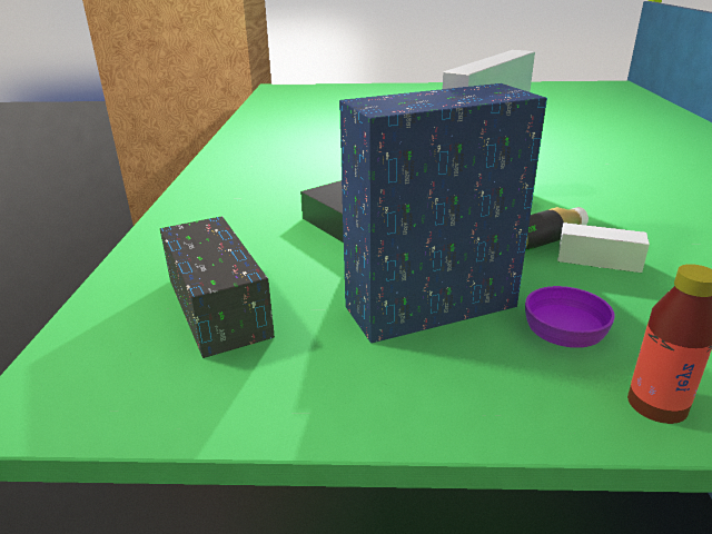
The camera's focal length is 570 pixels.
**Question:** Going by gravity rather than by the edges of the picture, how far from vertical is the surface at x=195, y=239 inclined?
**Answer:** 90°

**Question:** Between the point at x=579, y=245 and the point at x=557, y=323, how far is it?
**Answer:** 15.6cm

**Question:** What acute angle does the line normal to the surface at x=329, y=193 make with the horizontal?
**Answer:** 90°

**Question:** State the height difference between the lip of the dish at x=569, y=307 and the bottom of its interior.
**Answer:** 2.1cm

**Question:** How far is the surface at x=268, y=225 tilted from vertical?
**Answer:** 90°

